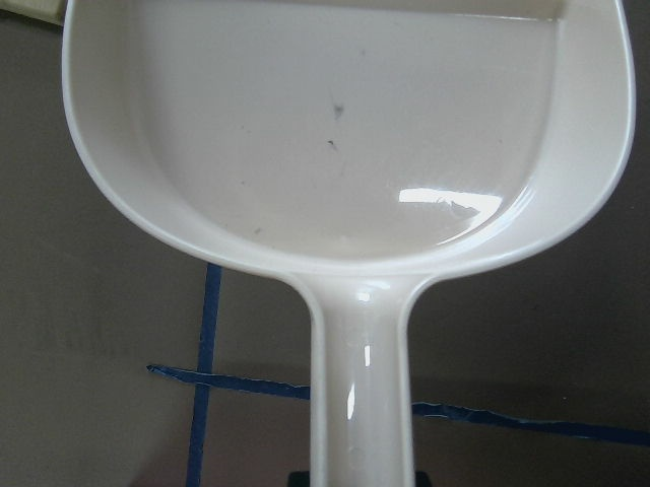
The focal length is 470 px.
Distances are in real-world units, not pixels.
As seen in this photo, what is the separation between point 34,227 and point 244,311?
0.158 m

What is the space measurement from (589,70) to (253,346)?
0.815ft

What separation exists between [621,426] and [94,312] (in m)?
0.363

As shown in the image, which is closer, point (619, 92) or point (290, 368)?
point (619, 92)

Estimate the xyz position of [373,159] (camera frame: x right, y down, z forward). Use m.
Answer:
(0.021, -0.038, 0.207)

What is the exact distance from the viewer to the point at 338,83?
0.211 m

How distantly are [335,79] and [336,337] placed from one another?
4.89 inches

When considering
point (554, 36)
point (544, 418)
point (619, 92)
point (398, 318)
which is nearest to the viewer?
point (398, 318)

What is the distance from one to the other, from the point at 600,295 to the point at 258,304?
0.225 metres

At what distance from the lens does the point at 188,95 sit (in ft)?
0.687

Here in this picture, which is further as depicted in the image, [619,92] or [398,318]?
[619,92]

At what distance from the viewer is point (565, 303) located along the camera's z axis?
30.8 cm

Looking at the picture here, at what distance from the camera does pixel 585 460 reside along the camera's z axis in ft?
1.025

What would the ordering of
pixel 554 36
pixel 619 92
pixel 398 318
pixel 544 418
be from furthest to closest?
pixel 544 418, pixel 554 36, pixel 619 92, pixel 398 318

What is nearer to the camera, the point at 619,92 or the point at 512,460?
the point at 619,92

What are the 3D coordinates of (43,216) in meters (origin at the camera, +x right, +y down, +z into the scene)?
(-0.196, -0.021, 0.327)

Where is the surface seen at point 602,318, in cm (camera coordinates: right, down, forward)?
(18.1, 4.7, 30.7)

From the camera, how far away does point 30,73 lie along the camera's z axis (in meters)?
0.322

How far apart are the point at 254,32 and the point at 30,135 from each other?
0.204m

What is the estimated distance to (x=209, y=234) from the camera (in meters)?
0.184

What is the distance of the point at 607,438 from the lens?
0.311 meters

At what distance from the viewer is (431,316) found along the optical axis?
314 mm

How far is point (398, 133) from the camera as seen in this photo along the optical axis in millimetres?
209
